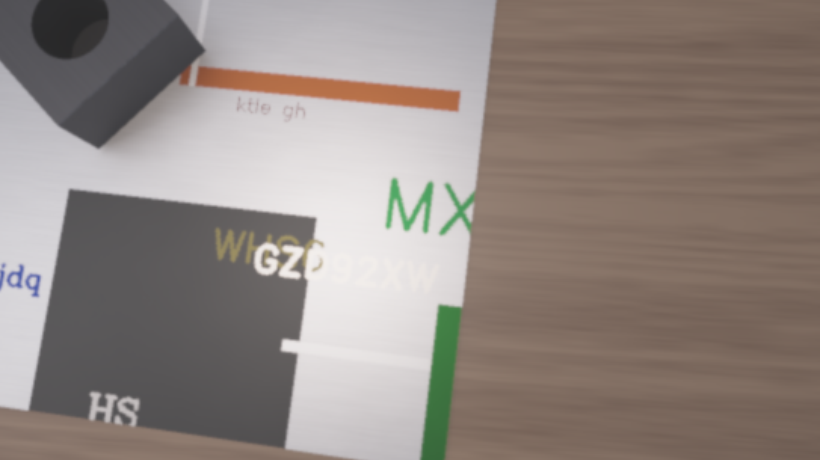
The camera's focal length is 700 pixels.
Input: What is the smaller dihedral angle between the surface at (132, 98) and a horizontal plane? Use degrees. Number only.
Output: 90
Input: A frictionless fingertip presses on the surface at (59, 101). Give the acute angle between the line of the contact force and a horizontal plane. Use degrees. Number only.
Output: 90
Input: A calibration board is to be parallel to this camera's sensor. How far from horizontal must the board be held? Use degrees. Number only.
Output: 8
